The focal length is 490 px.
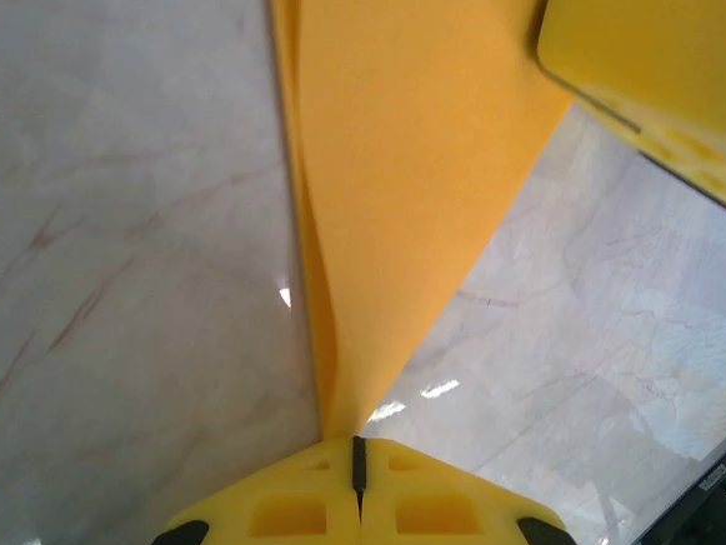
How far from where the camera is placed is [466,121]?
8.1 cm

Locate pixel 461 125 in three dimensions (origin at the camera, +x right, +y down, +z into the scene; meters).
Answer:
(0.016, -0.024, 0.081)

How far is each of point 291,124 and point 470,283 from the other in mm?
52

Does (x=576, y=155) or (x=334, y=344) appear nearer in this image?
(x=334, y=344)

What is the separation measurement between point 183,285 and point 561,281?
94mm

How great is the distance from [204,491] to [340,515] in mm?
26

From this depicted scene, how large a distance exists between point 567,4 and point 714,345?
0.230 meters

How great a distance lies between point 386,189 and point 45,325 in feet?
0.160

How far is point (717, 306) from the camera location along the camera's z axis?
8.59 inches

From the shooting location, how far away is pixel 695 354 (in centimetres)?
22.5

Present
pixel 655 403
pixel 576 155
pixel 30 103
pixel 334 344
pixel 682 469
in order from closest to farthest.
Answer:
pixel 30 103, pixel 334 344, pixel 576 155, pixel 655 403, pixel 682 469

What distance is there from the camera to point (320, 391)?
0.277 ft

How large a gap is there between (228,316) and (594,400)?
0.144m

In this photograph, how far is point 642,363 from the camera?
0.603ft

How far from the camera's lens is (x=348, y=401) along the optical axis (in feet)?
0.289

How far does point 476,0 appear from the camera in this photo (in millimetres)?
73

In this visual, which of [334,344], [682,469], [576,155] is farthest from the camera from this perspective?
[682,469]

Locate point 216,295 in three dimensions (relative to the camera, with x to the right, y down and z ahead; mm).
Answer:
(-20, 3, 66)

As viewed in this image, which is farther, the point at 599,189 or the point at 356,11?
the point at 599,189

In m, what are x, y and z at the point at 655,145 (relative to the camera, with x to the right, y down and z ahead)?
(0.051, -0.022, 0.085)

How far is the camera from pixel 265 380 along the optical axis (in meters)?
0.076

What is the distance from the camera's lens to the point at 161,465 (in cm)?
7.0
